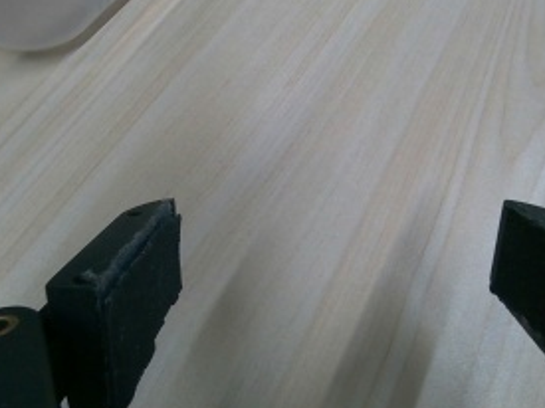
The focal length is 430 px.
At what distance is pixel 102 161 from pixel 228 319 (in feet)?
0.22

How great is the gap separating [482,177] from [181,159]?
101 mm

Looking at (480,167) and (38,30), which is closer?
(480,167)

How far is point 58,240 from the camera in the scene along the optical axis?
13.2cm

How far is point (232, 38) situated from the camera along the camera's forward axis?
0.17 metres

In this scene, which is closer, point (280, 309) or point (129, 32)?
point (280, 309)

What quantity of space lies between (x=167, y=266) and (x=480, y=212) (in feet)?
0.33

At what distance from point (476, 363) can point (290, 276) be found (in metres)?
0.06

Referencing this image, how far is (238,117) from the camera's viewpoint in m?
0.15

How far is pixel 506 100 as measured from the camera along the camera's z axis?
0.509 ft

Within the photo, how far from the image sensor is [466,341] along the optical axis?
119mm

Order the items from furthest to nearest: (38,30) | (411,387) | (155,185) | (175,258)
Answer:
1. (38,30)
2. (155,185)
3. (411,387)
4. (175,258)

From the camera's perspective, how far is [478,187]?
14.0cm

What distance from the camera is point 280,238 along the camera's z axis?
0.13 m

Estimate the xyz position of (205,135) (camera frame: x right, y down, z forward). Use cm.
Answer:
(-2.3, -2.3, 14.8)

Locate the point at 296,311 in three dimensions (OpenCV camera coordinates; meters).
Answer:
(0.007, 0.031, 0.123)

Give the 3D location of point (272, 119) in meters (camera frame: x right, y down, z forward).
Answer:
(0.000, -0.030, 0.151)

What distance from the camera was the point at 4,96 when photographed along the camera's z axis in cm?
15.4

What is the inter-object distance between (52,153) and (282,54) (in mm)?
88

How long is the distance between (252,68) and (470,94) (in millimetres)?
82

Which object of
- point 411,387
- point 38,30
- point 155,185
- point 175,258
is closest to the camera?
point 175,258

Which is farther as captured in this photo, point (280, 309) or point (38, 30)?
point (38, 30)

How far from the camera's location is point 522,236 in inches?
2.89
